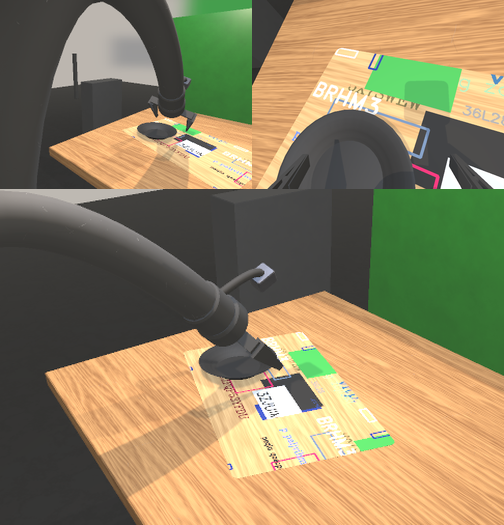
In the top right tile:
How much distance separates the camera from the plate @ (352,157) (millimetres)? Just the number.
185
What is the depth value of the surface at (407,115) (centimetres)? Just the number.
19.5
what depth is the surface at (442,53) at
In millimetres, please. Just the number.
218
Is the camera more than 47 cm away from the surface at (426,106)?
No
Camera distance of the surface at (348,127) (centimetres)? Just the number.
19.3
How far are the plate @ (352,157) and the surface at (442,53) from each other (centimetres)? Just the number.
16.8
